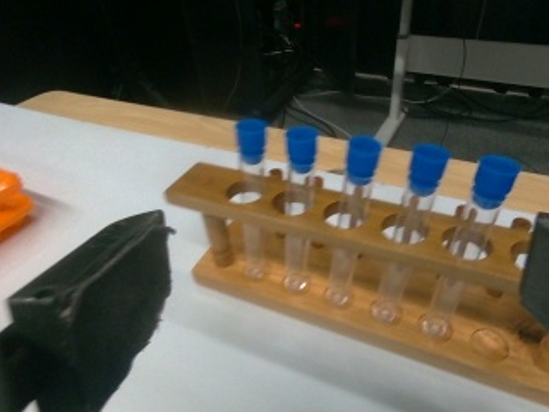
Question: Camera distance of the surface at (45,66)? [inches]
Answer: 52 in

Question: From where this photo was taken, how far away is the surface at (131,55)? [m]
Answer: 1.52 m

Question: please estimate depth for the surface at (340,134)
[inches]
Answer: 66 in

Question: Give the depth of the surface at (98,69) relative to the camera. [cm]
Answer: 152 cm

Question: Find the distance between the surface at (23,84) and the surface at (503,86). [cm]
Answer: 201 cm

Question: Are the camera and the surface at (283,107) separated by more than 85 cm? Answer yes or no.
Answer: yes

